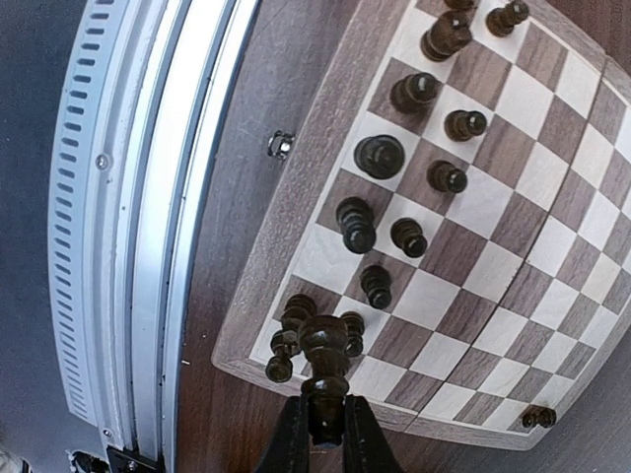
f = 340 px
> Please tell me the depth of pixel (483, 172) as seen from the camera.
~6.1 inches.
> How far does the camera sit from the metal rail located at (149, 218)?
~7.7 inches.
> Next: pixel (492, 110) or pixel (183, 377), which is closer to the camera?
Pixel (492, 110).
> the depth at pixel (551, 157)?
~5.9 inches.
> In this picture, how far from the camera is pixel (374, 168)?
~4.5 inches.
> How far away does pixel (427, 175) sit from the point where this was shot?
~6.2 inches.
